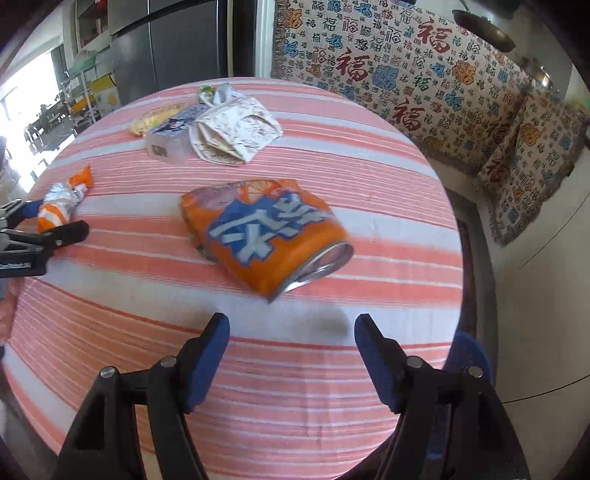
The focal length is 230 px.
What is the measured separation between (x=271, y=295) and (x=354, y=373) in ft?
0.203

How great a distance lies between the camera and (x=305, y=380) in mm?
104

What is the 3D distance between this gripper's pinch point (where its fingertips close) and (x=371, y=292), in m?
0.051

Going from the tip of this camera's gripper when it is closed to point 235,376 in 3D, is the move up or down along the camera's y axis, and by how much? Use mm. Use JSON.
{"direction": "down", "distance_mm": 25}

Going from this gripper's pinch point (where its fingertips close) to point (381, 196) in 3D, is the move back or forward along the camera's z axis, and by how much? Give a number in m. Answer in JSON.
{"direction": "forward", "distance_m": 0.058}

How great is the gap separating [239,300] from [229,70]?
0.969 metres

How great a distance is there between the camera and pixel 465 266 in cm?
72.6

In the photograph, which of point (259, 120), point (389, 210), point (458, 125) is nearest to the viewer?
point (389, 210)

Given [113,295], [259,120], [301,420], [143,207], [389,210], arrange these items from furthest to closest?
[259,120], [389,210], [143,207], [113,295], [301,420]

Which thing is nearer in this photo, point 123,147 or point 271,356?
point 271,356

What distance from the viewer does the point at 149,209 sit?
151mm

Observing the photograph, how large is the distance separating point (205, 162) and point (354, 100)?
77.4 cm

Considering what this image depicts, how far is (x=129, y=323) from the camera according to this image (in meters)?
0.106

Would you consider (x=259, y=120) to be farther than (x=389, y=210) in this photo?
Yes

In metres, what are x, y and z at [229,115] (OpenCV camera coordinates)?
(-0.057, -0.126, 0.174)

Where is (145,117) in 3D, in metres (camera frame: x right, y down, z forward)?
(-0.193, -0.180, 0.212)

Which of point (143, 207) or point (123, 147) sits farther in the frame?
point (123, 147)

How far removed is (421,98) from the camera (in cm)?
57.0

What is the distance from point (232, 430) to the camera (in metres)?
0.085

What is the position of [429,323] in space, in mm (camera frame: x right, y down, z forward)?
(91, 46, 126)

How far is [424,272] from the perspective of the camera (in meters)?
0.148

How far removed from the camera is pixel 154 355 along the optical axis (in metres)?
0.100

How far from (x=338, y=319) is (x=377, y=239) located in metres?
0.070

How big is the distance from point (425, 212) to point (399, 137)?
16.4 centimetres

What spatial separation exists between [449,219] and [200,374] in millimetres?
238

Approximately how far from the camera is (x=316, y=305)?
12.7 centimetres

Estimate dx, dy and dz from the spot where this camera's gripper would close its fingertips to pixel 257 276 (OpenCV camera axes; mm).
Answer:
(-17, -26, -22)
